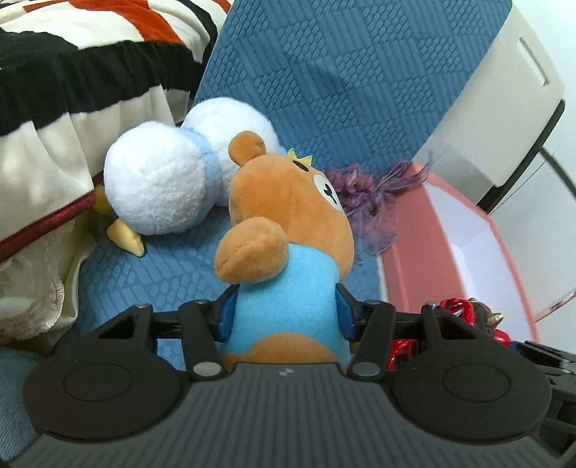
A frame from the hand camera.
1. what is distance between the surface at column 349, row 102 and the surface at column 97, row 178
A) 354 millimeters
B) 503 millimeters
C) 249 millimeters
A
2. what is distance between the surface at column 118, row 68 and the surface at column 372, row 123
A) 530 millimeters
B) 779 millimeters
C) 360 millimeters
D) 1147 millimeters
C
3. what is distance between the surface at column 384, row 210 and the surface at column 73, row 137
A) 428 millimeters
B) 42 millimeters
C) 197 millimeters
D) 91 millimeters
A
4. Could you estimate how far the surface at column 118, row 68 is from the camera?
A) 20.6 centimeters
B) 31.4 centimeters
A
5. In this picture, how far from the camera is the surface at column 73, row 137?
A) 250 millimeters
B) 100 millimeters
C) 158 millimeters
C
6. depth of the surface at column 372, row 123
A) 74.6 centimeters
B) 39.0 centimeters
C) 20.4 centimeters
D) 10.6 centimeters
B
